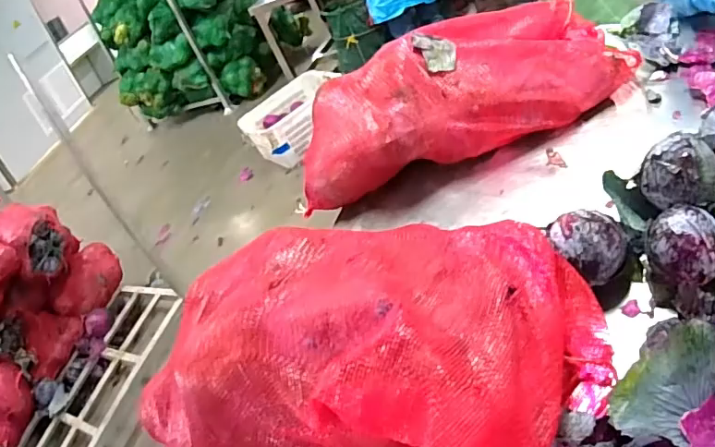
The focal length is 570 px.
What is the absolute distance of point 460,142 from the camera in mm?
1111

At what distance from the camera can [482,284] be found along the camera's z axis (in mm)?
664

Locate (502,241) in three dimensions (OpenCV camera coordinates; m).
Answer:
(0.186, 0.024, 0.717)

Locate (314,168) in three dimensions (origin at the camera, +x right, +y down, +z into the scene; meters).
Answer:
(-0.090, -0.114, 1.179)

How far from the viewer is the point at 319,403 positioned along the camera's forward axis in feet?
1.884

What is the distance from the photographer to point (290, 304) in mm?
704

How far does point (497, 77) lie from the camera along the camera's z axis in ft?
3.550

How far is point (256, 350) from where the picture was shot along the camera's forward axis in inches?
27.01

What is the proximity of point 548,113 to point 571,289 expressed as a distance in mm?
503

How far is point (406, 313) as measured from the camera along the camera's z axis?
616 millimetres

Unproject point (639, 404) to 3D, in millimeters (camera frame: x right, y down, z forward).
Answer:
(309, 208, 559)

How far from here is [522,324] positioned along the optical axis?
619 millimetres

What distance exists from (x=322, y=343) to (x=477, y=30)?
0.787 metres

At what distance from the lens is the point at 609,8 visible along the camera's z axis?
2351 millimetres
